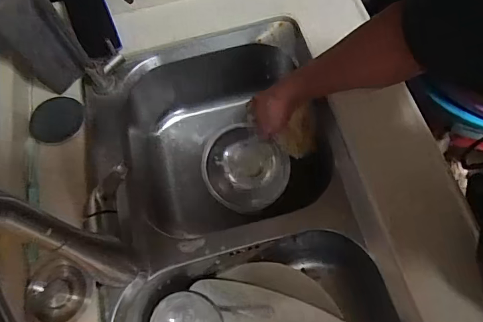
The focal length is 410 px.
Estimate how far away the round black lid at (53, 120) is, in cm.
66.3
